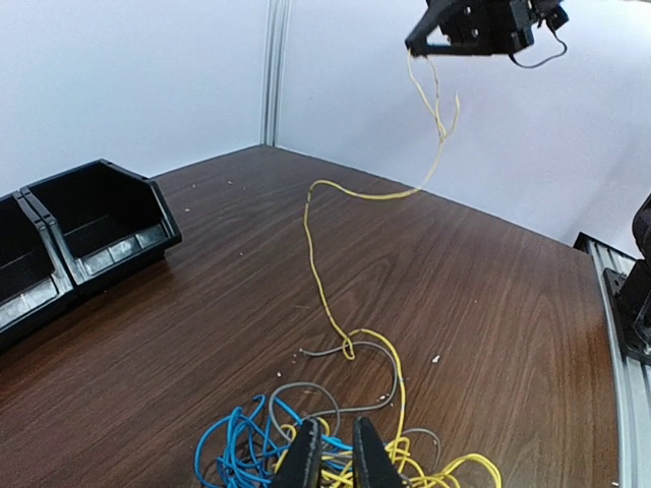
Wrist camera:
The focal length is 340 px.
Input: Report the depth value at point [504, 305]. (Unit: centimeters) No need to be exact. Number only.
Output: 33
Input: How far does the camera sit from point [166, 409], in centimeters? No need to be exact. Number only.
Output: 19
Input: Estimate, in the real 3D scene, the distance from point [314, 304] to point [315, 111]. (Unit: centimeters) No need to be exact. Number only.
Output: 53
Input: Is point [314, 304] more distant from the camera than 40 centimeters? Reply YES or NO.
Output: NO
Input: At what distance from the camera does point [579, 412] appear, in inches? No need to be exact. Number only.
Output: 8
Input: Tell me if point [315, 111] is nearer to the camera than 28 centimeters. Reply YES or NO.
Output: NO
